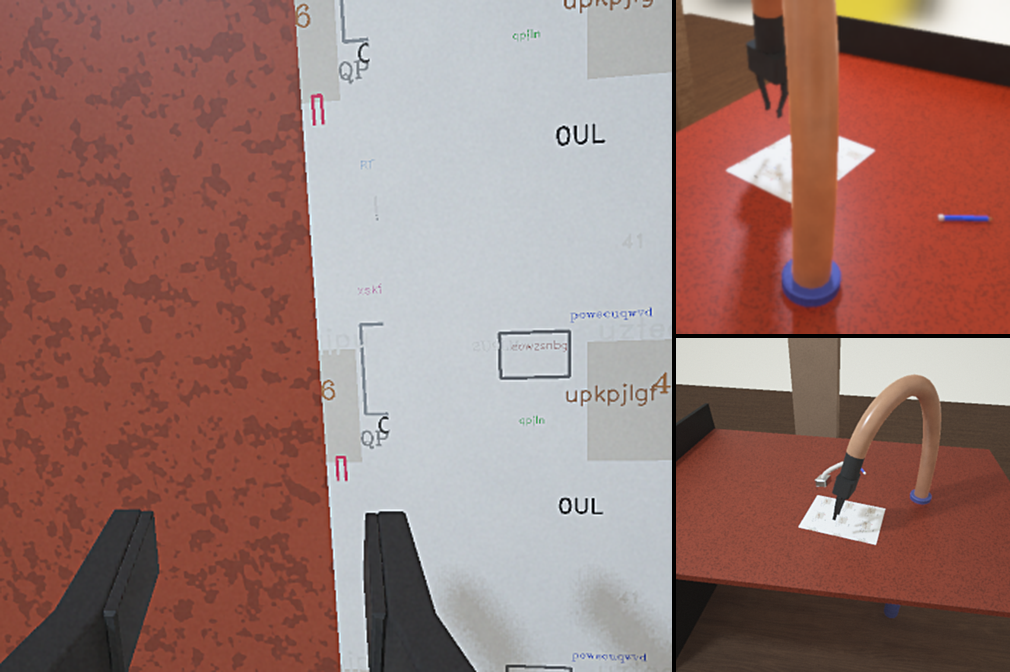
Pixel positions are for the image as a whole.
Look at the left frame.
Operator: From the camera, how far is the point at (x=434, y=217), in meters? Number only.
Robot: 0.188
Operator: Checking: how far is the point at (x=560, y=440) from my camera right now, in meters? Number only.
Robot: 0.194
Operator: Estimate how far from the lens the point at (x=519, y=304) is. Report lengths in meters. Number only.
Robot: 0.189
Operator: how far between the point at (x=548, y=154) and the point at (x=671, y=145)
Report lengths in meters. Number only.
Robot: 0.028
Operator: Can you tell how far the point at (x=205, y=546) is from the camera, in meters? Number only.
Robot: 0.216
